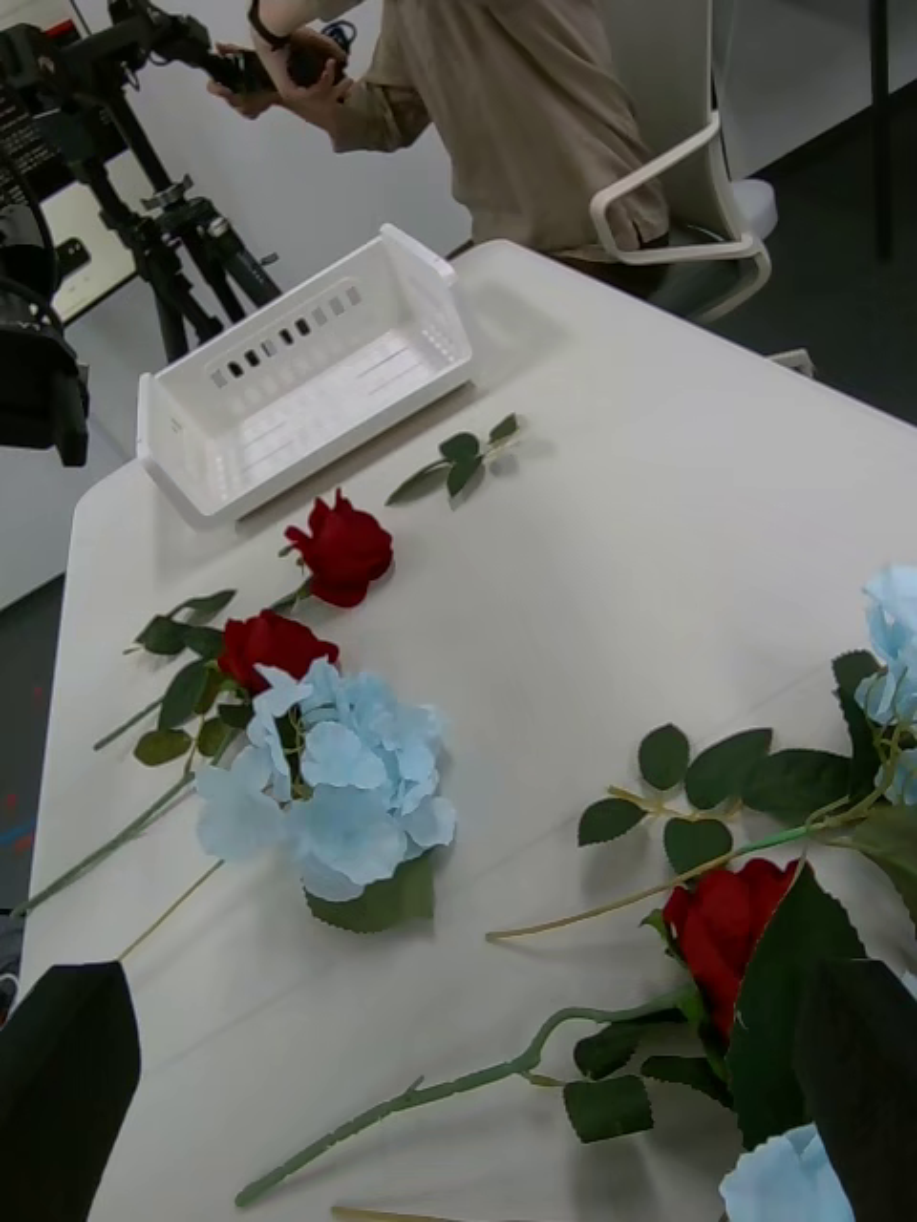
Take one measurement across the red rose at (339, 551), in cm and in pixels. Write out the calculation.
True span ≈ 7.4 cm
Edges: (309, 519), (370, 583)
Span in pixels = √((370 − 309)² + (583 − 519)²) = 88 px
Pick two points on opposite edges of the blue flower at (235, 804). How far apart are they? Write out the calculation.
True span ≈ 5.0 cm
Edges: (228, 771), (247, 861)
Span in pixels = √((247 − 228)² + (861 − 771)²) = 92 px
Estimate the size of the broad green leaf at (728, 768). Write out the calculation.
True span ≈ 4.7 cm
Edges: (686, 790), (768, 749)
Span in pixels = √((768 − 686)² + (790 − 749)²) = 92 px
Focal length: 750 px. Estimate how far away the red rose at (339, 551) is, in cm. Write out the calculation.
Depth = focal length × true span ÷ span in pixels = 750 × 7.4 ÷ 88 = 63.1 cm
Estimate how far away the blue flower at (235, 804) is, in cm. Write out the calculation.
Depth = focal length × true span ÷ span in pixels = 750 × 5.0 ÷ 92 = 40.8 cm
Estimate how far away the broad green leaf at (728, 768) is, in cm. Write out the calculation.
Depth = focal length × true span ÷ span in pixels = 750 × 4.7 ÷ 92 = 38.3 cm
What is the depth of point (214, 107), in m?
1.946
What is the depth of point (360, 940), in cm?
42.7
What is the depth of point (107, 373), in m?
2.256
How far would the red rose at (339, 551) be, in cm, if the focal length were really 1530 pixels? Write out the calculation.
Depth = focal length × true span ÷ span in pixels = 1530 × 7.4 ÷ 88 = 128.7 cm
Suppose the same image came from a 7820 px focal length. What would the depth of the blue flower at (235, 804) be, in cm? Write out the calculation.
Depth = focal length × true span ÷ span in pixels = 7820 × 5.0 ÷ 92 = 425.0 cm
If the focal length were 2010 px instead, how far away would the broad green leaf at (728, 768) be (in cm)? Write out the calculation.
Depth = focal length × true span ÷ span in pixels = 2010 × 4.7 ÷ 92 = 102.7 cm
